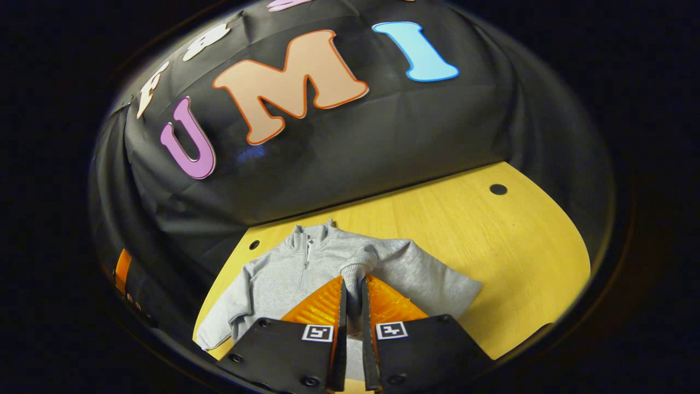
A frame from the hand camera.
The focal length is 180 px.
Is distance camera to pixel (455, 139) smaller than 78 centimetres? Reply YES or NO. YES
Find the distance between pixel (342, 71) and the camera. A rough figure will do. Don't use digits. thirty-three centimetres
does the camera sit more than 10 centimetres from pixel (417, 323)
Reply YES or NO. NO
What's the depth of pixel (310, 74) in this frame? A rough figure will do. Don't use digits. thirty-three centimetres
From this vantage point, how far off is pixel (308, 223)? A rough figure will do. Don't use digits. fifty-nine centimetres
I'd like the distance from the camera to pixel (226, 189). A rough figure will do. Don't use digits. fifty-three centimetres
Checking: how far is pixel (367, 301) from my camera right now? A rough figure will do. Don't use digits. nine centimetres
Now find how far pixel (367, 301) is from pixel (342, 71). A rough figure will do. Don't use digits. fifty centimetres
